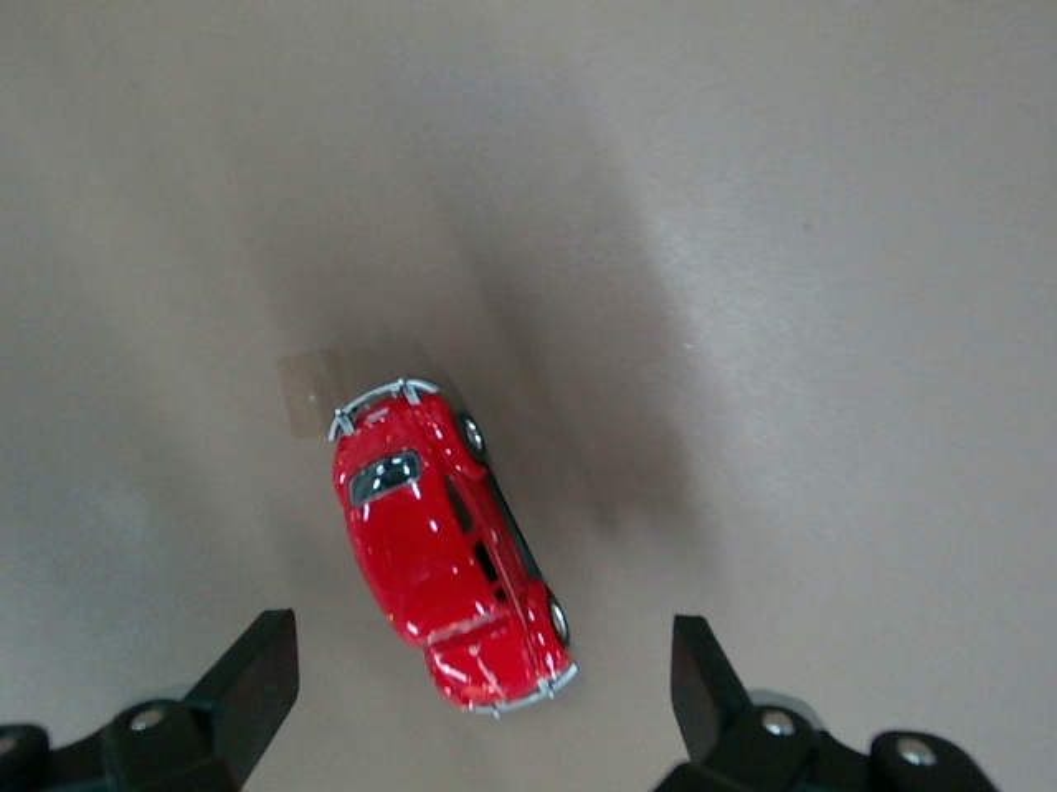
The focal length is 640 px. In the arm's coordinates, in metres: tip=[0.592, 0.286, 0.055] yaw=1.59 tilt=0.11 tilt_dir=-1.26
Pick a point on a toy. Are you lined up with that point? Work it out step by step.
Toy: at (446, 560)
Where the gripper would land: (500, 599)
Gap right in the picture ~ -0.015 m
Gap up in the picture ~ 0.012 m
Picture right, in the arm's axes = (cos(yaw), sin(yaw)) = (cos(1.59), sin(1.59)) = (-0.019, 1.000)
Picture up, in the arm's axes = (-sin(yaw), cos(yaw)) = (-1.000, -0.019)
Move = gap right * picture right + gap up * picture up = -0.015 * (-0.019, 1.000) + 0.012 * (-1.000, -0.019) = (-0.012, -0.015) m
Target = tip + move = (0.592, 0.286) + (-0.012, -0.015) = (0.580, 0.271) m
Distance to move = sqrt((-0.012)**2 + (-0.015)**2) = 0.019 m
Lined up (within 0.02 m)? 0.019 < 0.02, so yes
